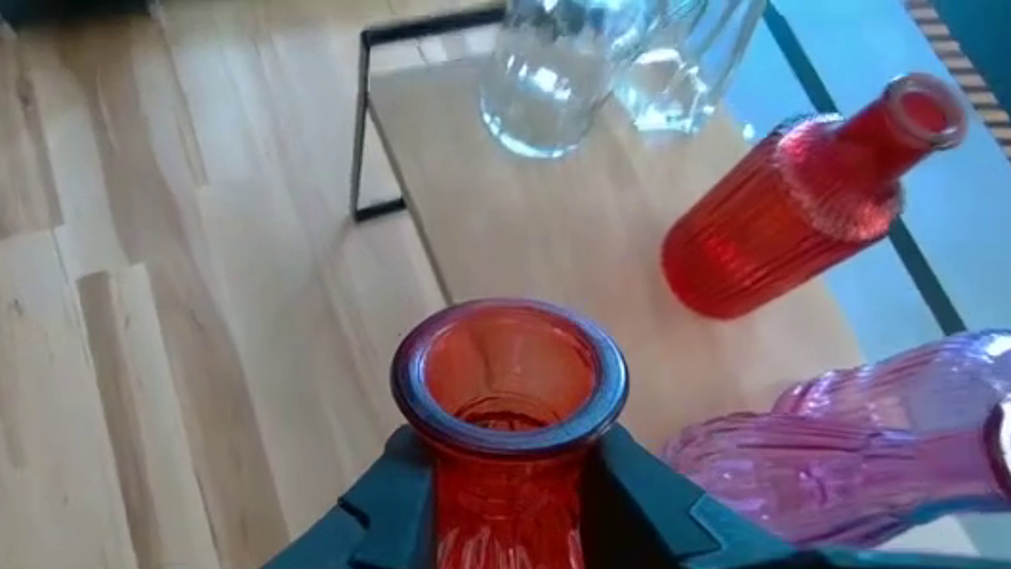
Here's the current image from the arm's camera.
Would you say the ribbed red vase at (802, 207) is wider than 2 cm? yes
How far away from the viewer does the ribbed red vase at (802, 207) sit? 23.0 cm.
